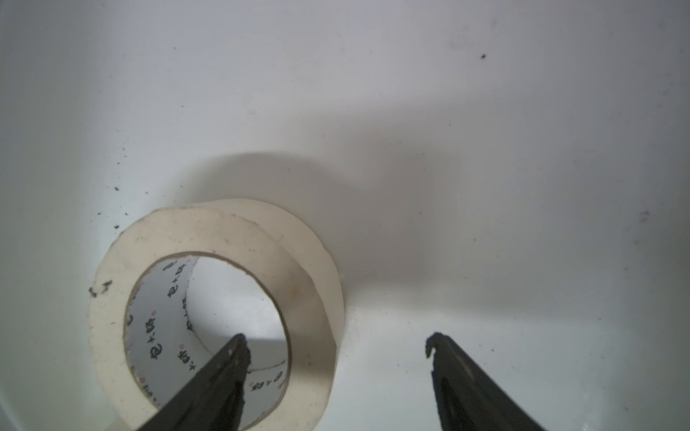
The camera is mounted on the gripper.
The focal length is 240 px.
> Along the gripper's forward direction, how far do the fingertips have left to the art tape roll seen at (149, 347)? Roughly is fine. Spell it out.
two centimetres
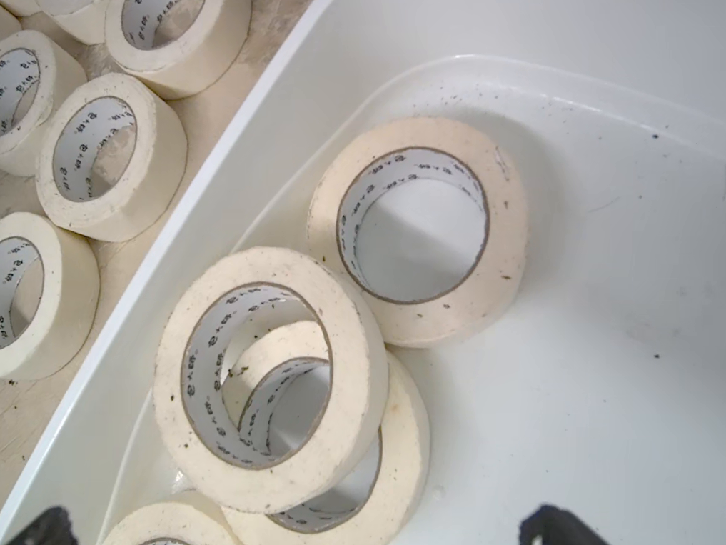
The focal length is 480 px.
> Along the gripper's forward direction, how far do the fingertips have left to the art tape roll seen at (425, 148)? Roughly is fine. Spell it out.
twenty centimetres
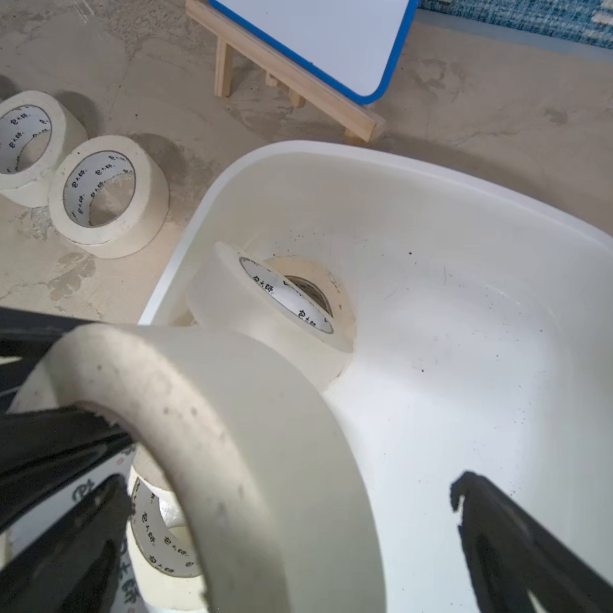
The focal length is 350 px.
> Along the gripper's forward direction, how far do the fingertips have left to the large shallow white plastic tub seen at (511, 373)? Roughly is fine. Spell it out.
eighteen centimetres
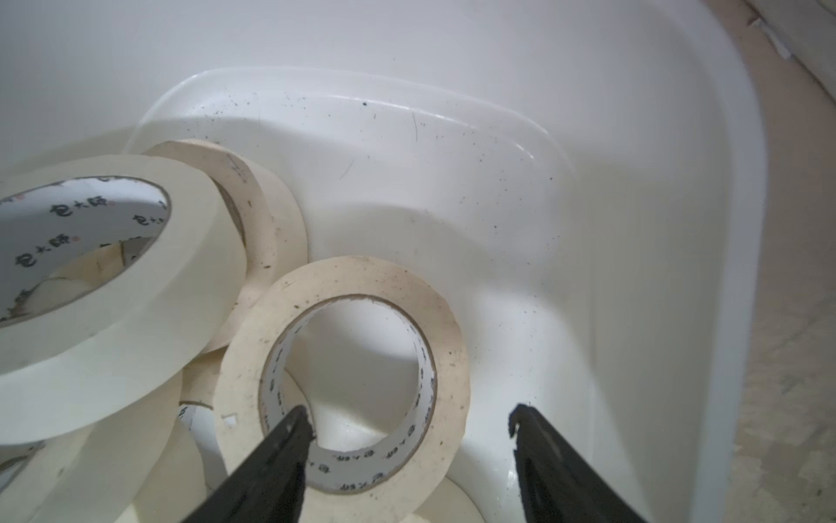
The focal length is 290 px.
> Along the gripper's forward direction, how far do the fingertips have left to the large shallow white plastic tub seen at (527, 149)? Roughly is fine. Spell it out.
twelve centimetres
